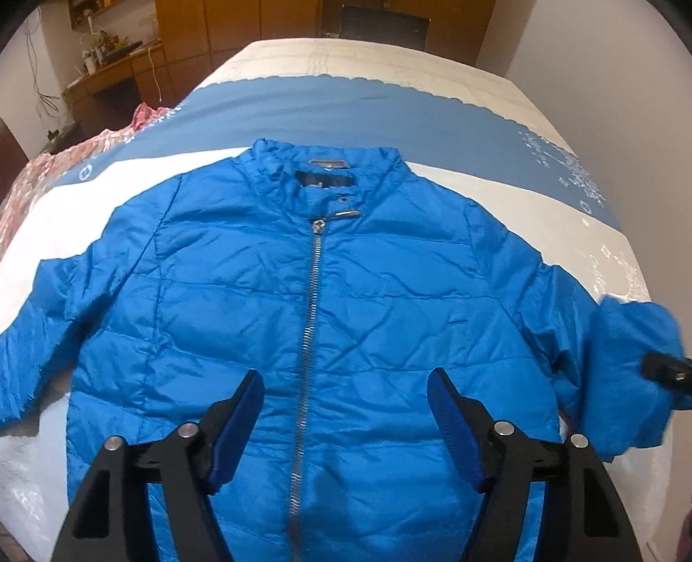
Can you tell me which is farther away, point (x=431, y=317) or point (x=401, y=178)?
Point (x=401, y=178)
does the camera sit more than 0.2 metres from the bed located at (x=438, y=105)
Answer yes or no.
Yes
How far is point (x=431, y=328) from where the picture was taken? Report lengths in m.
~0.227 metres
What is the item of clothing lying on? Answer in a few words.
A bed with a blue and white cover
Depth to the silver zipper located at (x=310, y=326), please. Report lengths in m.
~0.216 metres
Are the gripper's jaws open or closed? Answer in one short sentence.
The gripper's jaws are open.
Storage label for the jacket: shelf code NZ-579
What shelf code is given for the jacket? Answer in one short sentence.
The shelf code for the jacket is NZ-579.
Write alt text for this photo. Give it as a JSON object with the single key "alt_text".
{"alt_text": "A blue zip-up jacket laid out on a bed, with black and blue gripper fingers in the foreground."}
